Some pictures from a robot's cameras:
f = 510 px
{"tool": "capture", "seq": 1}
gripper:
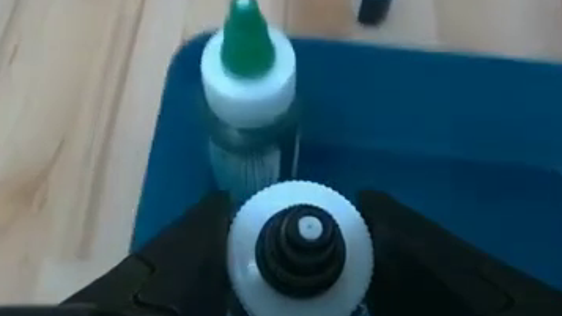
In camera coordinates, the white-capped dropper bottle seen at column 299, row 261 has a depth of 86 mm.
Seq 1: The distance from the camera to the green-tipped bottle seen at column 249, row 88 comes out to 139 mm.
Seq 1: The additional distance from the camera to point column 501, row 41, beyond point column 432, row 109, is 57 mm.
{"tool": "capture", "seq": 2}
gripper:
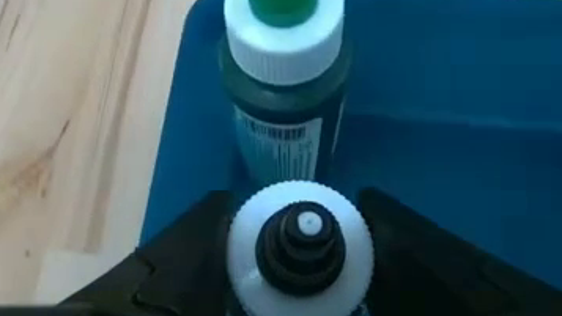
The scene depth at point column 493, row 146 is 200 mm.
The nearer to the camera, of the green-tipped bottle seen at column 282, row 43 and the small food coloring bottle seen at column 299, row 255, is the small food coloring bottle.
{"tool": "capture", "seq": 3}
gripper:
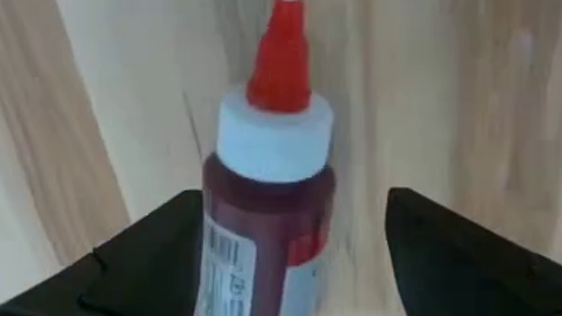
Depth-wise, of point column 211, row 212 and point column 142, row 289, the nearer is point column 142, row 289.
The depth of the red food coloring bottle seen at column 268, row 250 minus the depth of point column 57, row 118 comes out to -40 mm.
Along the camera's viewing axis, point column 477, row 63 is 132 mm out.
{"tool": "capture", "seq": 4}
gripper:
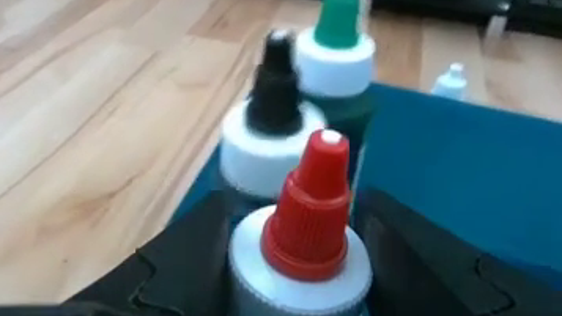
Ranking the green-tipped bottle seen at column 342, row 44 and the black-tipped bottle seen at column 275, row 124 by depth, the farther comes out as the green-tipped bottle.
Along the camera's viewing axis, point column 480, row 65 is 380 mm out.
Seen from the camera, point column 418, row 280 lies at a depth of 76 mm.
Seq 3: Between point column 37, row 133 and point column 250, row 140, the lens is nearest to point column 250, row 140.
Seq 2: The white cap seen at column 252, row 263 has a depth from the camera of 88 mm.
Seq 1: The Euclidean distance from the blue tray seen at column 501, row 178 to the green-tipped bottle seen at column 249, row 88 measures 147 mm.
